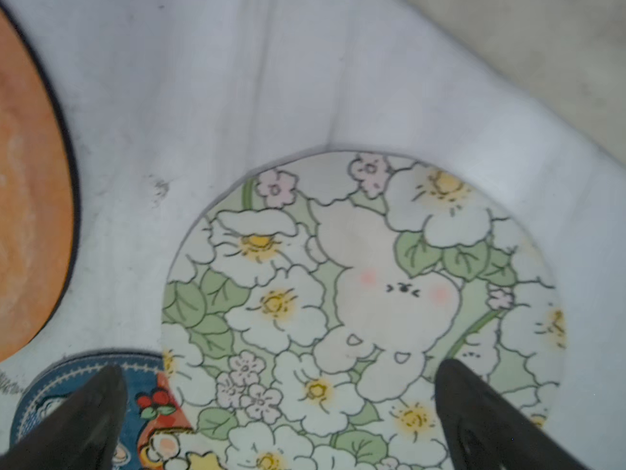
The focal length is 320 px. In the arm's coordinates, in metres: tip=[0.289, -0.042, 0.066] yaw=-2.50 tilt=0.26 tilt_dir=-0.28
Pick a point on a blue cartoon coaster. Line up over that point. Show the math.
Blue cartoon coaster: pixel (154, 414)
Going straight down, the gripper lands at: (300, 280)
Error right in the image ~ -0.080 m
Error up in the image ~ -0.084 m
Image right, in the arm's axes = (cos(yaw), sin(yaw)) = (cos(-2.50), sin(-2.50)) = (-0.801, -0.598)
Image up, in the arm's axes = (-sin(yaw), cos(yaw)) = (0.598, -0.801)
Move = error right * image right + error up * image up = -0.080 * (-0.801, -0.598) + (-0.084) * (0.598, -0.801) = (0.014, 0.115) m
New position = tip + move = (0.289, -0.042) + (0.014, 0.115) = (0.303, 0.073) m
Distance to move = sqrt(0.014**2 + 0.115**2) = 0.116 m
Already lined up (within 0.02 m)? 0.116 >= 0.02, so no
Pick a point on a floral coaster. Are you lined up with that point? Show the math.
Floral coaster: pixel (356, 270)
Going straight down, the gripper lands at: (300, 280)
Error right in the image ~ 0.025 m
Error up in the image ~ 0.006 m
Image right, in the arm's axes = (cos(yaw), sin(yaw)) = (cos(-2.50), sin(-2.50)) = (-0.801, -0.598)
Image up, in the arm's axes = (-sin(yaw), cos(yaw)) = (0.598, -0.801)
Move = error right * image right + error up * image up = 0.025 * (-0.801, -0.598) + 0.006 * (0.598, -0.801) = (-0.016, -0.020) m
New position = tip + move = (0.289, -0.042) + (-0.016, -0.020) = (0.273, -0.062) m
Distance to move = sqrt((-0.016)**2 + (-0.020)**2) = 0.026 m
Lined up (within 0.02 m)? 0.026 >= 0.02, so no
